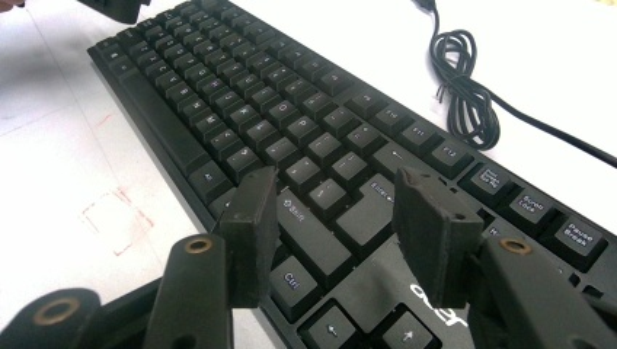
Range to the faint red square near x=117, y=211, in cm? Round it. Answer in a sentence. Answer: The camera sees the faint red square near x=117, y=211 at a depth of 18 cm.
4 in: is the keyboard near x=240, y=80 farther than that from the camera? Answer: Yep
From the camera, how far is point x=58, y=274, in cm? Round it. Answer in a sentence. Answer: In this image, the depth of point x=58, y=274 is roughly 16 cm.
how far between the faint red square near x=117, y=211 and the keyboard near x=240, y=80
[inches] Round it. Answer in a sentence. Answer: The distance from the faint red square near x=117, y=211 to the keyboard near x=240, y=80 is 4 in.
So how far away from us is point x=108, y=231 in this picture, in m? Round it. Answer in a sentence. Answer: Along the camera's viewing axis, point x=108, y=231 is 0.17 m out.
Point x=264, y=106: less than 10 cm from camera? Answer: Nope
